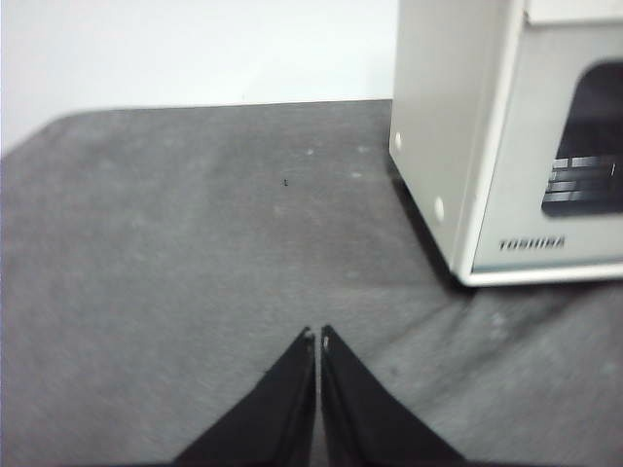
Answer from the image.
<question>the point at (x=600, y=226) vs the point at (x=118, y=111), which is further away</question>
<answer>the point at (x=118, y=111)</answer>
<question>i need the depth for the point at (x=172, y=336)</question>
<answer>around 282 millimeters</answer>
<question>What depth would a depth sensor at the camera report for the point at (x=229, y=312)?</question>
<answer>around 299 millimeters</answer>
<question>I'd like the distance from the camera to the point at (x=239, y=335).</question>
<answer>around 282 millimeters</answer>
<question>depth from camera for the point at (x=3, y=216)</question>
<answer>around 414 millimeters</answer>
